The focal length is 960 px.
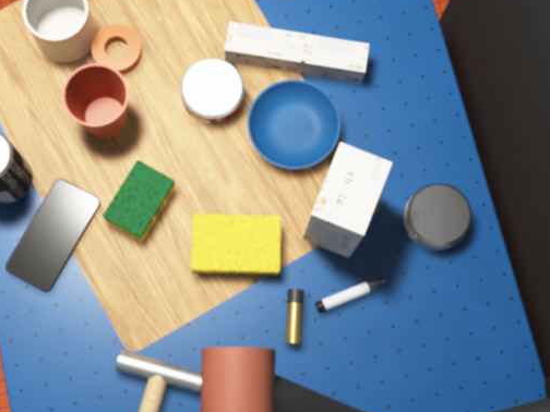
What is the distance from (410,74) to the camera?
1.318 metres

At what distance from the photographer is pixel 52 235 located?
1.243 meters

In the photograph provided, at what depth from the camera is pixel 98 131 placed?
48.43 inches

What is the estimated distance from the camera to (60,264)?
1.236 metres

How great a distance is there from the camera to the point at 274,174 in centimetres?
128.0

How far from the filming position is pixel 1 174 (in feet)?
3.757

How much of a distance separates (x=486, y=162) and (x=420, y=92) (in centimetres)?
30.1

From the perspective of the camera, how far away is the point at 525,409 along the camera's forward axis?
3.198 feet

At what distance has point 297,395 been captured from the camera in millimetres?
845

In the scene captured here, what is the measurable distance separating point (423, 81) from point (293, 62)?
7.33 inches

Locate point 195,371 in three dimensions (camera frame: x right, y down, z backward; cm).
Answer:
(-10.0, 20.9, -120.4)

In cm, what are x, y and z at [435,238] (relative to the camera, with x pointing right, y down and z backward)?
(20.7, 4.1, -123.4)

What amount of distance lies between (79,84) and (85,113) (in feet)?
0.208

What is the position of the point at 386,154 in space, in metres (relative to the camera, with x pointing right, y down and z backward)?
(0.151, -0.070, -1.292)

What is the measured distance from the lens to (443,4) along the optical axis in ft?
7.269

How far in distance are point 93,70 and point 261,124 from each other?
9.18 inches
